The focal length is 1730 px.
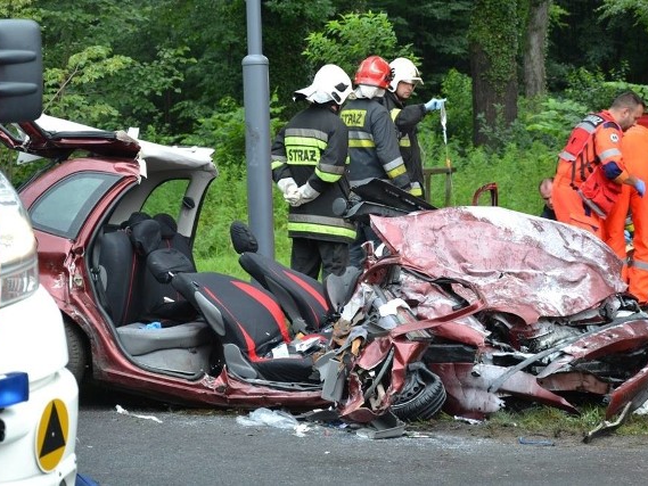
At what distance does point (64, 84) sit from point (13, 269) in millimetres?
15720

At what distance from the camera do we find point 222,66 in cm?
3269

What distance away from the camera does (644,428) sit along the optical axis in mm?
9370

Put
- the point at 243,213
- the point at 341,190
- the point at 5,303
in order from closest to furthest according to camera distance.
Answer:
the point at 5,303 < the point at 341,190 < the point at 243,213

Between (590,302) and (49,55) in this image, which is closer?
(590,302)

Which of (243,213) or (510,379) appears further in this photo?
(243,213)

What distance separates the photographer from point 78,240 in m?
9.80

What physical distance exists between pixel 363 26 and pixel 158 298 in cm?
1503

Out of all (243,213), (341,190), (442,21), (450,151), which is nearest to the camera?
(341,190)

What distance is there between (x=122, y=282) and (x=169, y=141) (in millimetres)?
17405

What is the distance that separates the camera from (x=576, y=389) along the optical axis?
9.46 m

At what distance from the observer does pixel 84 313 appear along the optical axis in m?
9.67

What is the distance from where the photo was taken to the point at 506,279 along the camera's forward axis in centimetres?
985

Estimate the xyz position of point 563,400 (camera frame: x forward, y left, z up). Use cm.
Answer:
(930, -128, -84)

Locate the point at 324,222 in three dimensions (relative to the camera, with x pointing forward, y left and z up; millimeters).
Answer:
(12775, 0, 151)

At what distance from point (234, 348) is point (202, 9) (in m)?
22.3

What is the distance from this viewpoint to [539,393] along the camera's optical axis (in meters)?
9.20

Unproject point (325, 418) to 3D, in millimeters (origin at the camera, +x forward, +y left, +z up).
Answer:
(9310, -6, -942)

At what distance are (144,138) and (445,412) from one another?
20792 millimetres

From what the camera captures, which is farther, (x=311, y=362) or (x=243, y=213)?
(x=243, y=213)

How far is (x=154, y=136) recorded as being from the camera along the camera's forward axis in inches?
1107

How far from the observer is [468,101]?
112ft

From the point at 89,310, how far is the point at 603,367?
2.88m
